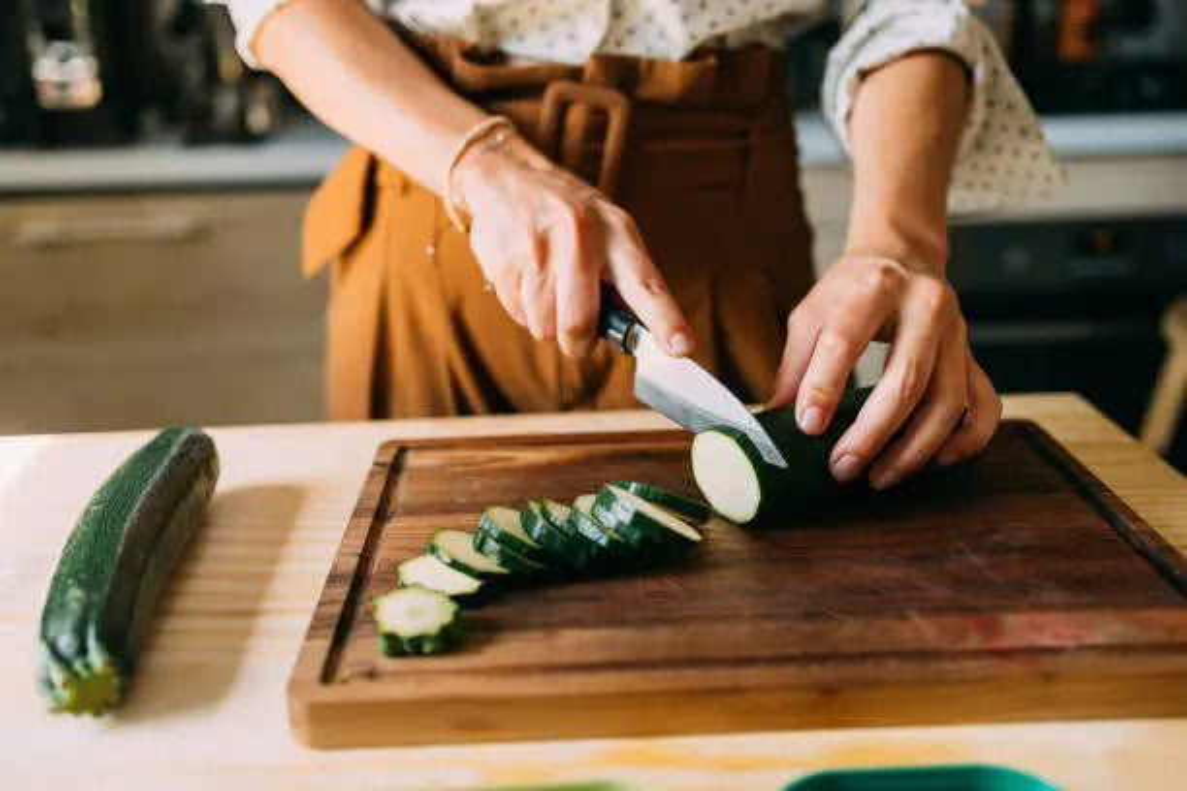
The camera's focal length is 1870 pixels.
Give me the range from the camera to the kitchen knife. In cm, please. Roughly is fine.
102 centimetres
quick check: the zucchini at (121, 569) or the gold bracelet closer to cam?
the zucchini
What is the depth value of the partially sliced zucchini at (765, 479)? In cm, please. Roughly is fine.
95 centimetres
please estimate depth for the spot at (902, 501)
In cm, please. Roughly is fine.
99 centimetres
From where this photo was taken, how far away is the spot at (588, 644)? In cm, please. Roughly is fine.
85 centimetres
Depth to the spot at (964, 386), please. In cm, please. Roughly is fine.
100 centimetres
Could you work out the distance between the partially sliced zucchini at (765, 479) and the spot at (964, 386)? In cm, please. Roughly is fine.
13 centimetres
